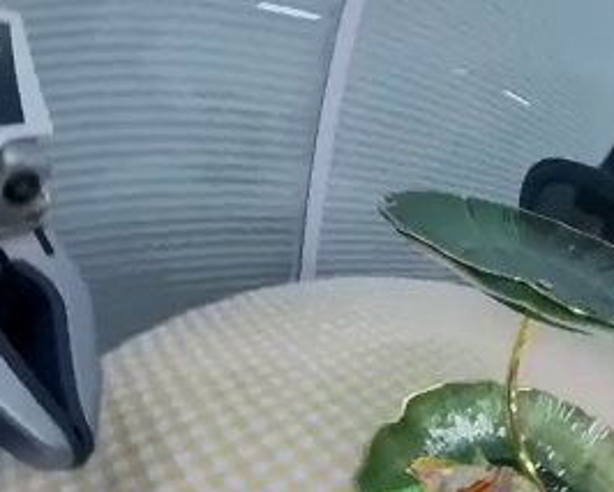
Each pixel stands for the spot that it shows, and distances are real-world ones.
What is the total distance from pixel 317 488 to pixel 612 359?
517 millimetres

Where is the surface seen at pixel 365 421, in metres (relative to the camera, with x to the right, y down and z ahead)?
(0.046, 0.149, 0.271)

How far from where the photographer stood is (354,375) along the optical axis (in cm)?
33.4

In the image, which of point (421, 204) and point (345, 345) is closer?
point (421, 204)

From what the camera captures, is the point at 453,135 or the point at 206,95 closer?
the point at 206,95

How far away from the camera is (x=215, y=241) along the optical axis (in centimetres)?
69.1

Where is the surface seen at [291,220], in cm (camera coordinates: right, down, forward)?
(-3.0, -5.0, 72.8)

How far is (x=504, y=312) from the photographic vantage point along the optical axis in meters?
0.510

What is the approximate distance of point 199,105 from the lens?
607 millimetres

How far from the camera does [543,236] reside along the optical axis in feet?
0.738

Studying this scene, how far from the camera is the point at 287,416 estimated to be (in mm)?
276

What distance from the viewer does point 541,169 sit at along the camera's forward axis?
551 mm

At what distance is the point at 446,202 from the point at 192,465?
265mm

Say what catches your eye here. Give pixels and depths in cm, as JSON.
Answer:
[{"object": "lowest dish", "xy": [594, 474], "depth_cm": 16.9}]

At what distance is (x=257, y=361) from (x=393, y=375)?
0.143 metres

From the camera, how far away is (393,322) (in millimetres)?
446

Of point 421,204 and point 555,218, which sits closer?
point 421,204

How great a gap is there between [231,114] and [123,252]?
11.60 inches
